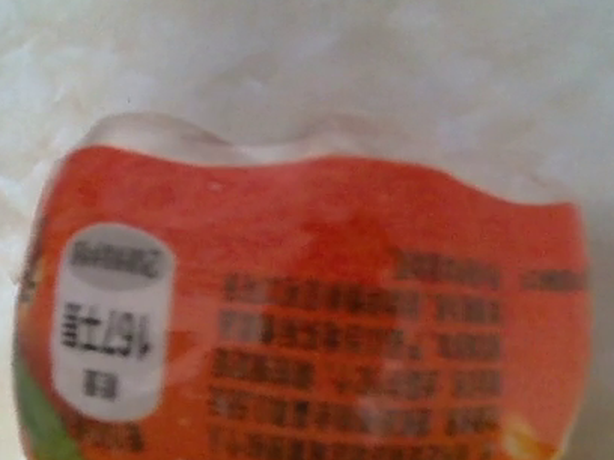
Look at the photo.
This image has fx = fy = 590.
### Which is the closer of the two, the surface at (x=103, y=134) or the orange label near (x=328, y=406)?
The orange label near (x=328, y=406)

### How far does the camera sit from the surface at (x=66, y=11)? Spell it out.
One hundred forty-two millimetres

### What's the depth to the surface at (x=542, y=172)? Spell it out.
Ninety-three millimetres

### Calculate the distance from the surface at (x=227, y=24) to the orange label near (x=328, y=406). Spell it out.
Ninety millimetres

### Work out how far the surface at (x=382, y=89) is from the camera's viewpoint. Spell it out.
One hundred five millimetres

